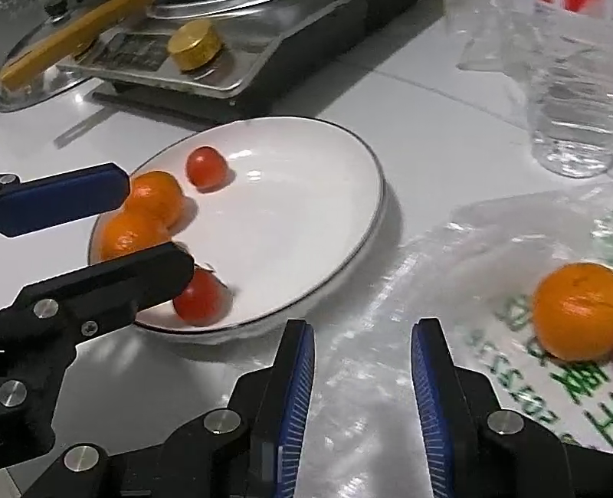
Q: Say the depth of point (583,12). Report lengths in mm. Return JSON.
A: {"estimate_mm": 191}
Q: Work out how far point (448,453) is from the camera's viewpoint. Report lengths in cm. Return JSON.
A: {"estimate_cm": 7.4}
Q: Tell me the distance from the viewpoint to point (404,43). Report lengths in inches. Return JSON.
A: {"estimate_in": 17.8}
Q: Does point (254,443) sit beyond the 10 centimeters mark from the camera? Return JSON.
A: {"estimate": false}
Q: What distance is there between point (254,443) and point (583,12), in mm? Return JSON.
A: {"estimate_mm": 244}
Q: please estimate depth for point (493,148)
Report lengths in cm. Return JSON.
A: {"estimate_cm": 30.2}
